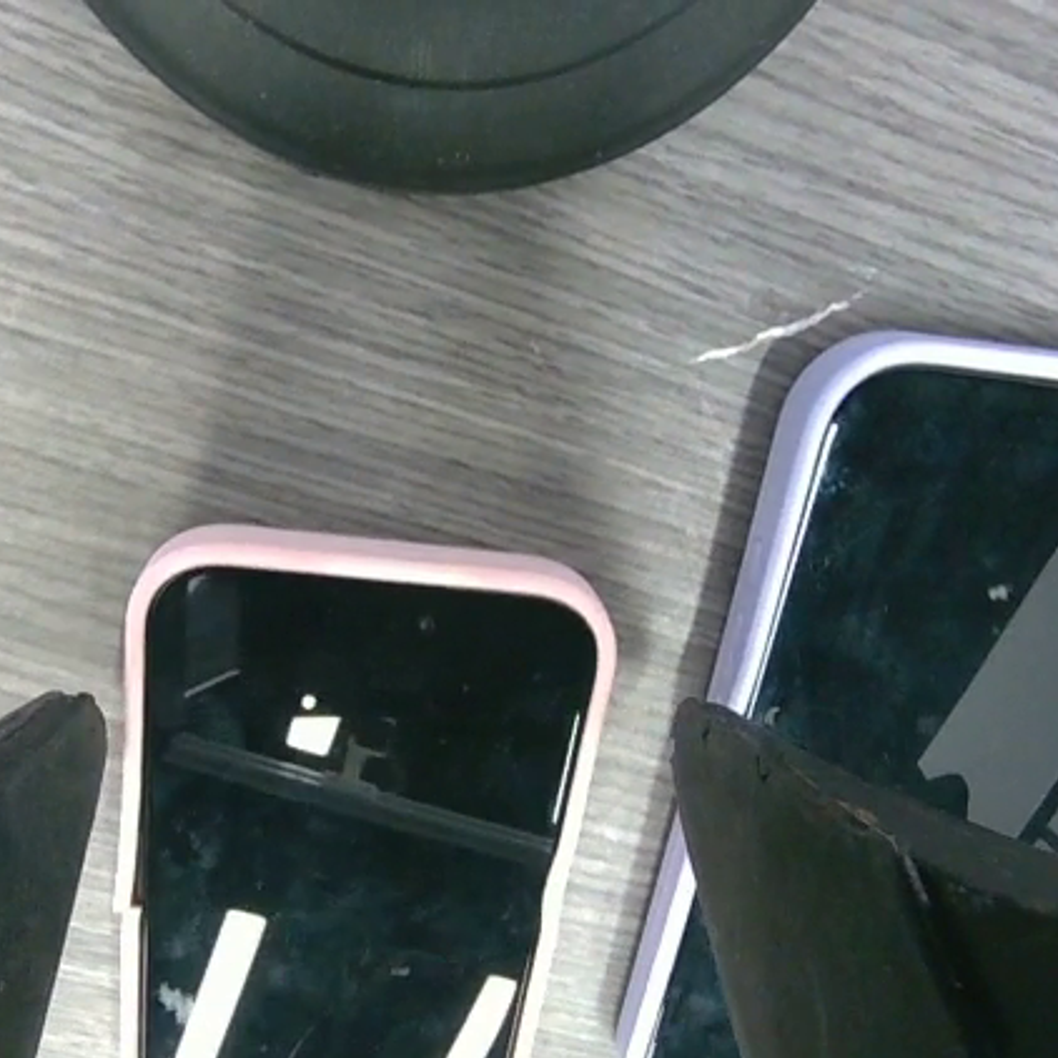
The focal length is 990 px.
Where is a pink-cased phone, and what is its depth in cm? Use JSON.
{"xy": [302, 665], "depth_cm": 15.3}
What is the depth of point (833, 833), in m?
0.10
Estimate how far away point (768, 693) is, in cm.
15.6
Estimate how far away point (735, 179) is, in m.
0.14
